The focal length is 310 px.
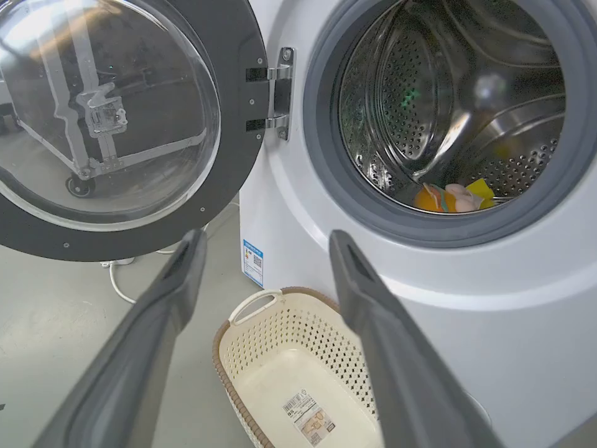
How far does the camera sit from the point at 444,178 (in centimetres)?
76.8

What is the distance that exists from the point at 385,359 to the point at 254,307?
652 mm

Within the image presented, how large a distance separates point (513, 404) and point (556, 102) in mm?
519

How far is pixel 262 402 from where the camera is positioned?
551mm

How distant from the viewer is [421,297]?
460 mm

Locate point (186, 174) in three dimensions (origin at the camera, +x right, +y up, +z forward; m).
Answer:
(-0.149, 0.066, 0.393)

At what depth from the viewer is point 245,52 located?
0.410 metres

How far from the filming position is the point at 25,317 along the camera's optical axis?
63.8cm

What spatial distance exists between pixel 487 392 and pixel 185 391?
0.491 m

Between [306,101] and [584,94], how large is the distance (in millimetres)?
314

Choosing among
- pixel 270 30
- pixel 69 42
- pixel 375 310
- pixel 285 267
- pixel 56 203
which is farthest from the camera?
pixel 285 267

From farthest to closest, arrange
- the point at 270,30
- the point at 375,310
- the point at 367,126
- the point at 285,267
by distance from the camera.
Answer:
1. the point at 367,126
2. the point at 285,267
3. the point at 270,30
4. the point at 375,310

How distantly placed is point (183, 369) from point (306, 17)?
0.647 m

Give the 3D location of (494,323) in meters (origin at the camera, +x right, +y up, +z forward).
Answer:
(0.239, -0.123, 0.400)

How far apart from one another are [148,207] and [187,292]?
0.346m

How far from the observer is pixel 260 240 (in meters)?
0.667

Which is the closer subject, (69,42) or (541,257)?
(69,42)

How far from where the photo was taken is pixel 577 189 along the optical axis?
314 mm

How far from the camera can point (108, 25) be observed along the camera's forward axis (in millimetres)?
292

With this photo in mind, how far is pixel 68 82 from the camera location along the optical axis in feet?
0.975

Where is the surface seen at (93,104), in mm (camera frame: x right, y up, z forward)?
(-232, 137, 316)

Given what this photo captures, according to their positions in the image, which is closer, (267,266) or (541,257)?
(541,257)

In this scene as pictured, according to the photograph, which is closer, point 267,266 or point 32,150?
point 32,150
